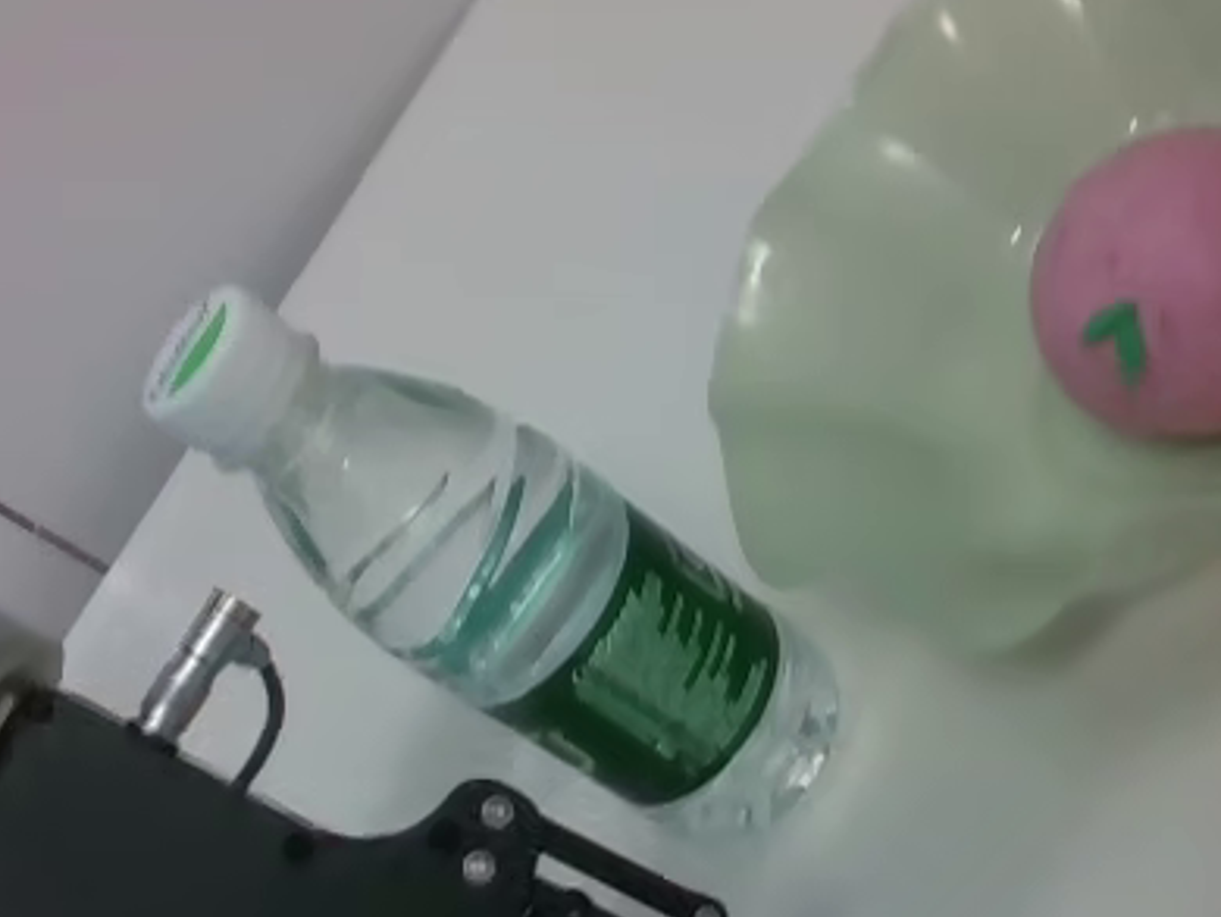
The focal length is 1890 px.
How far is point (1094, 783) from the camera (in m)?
0.402
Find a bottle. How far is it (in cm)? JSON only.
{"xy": [446, 524], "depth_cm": 39.3}
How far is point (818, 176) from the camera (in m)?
0.486
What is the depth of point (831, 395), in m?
0.468
